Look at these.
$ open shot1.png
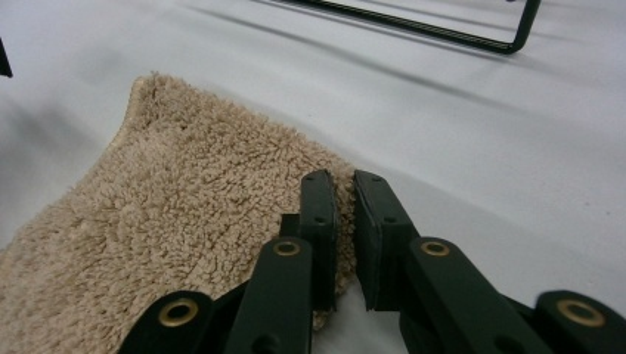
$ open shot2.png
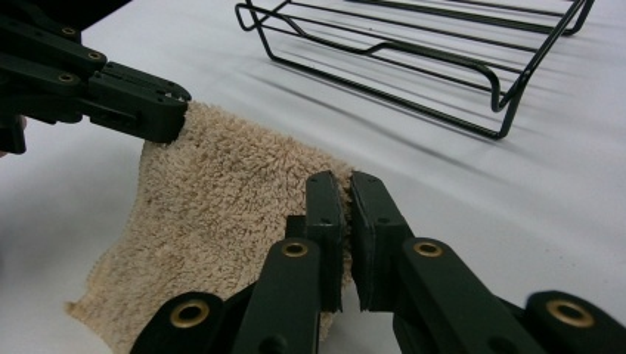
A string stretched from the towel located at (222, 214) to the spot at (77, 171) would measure 19.4 cm.
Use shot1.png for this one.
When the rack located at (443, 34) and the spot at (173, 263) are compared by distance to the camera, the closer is the spot at (173, 263).
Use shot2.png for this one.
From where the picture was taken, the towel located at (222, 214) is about 13.5 cm away.
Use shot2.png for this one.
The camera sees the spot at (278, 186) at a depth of 11.6 cm.
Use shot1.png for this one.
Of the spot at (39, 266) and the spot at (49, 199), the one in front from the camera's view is the spot at (39, 266).
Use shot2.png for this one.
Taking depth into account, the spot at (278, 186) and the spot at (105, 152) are 21.6 cm apart.
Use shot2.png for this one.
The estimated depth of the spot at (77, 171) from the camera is 25.6 cm.
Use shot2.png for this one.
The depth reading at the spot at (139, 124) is 14.5 cm.
